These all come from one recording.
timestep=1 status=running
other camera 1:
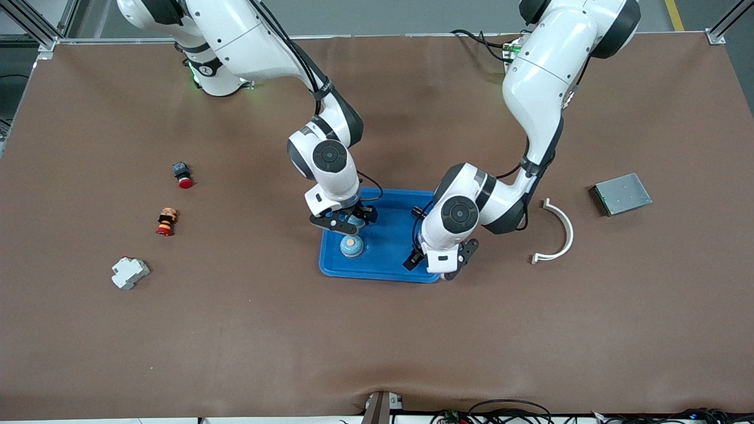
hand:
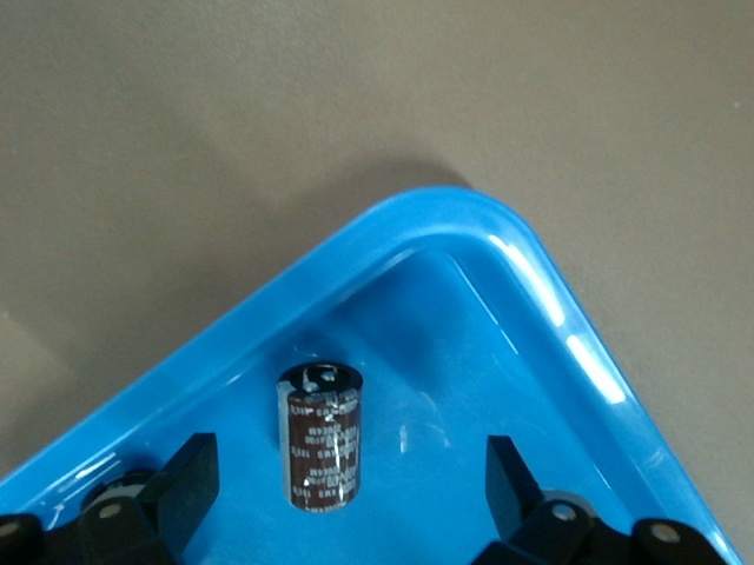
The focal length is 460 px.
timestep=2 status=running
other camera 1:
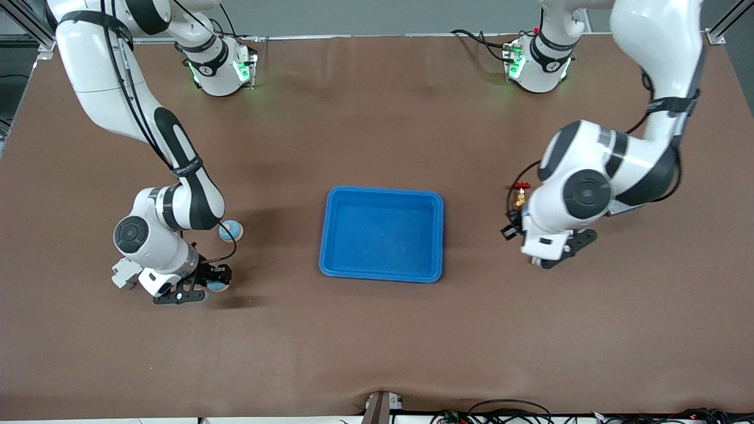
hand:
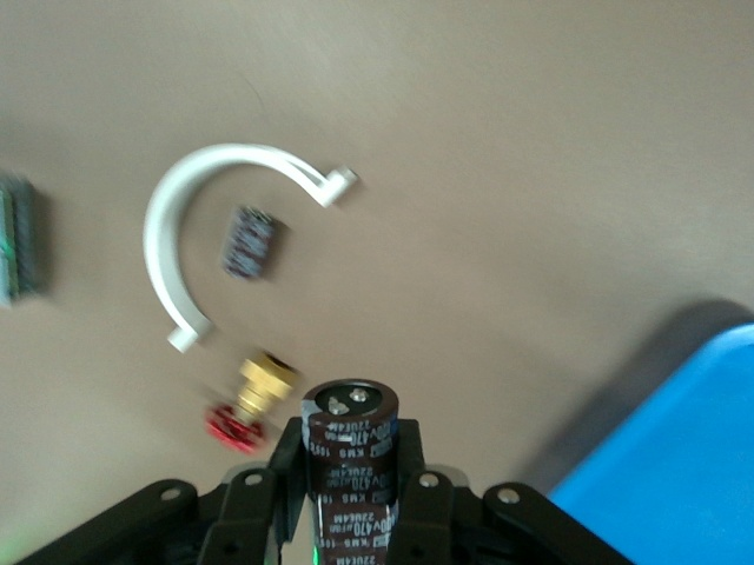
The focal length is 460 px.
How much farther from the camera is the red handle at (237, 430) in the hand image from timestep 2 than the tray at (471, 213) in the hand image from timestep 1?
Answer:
9.3 inches
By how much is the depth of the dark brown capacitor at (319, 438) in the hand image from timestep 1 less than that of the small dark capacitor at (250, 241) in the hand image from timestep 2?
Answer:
6.9 inches
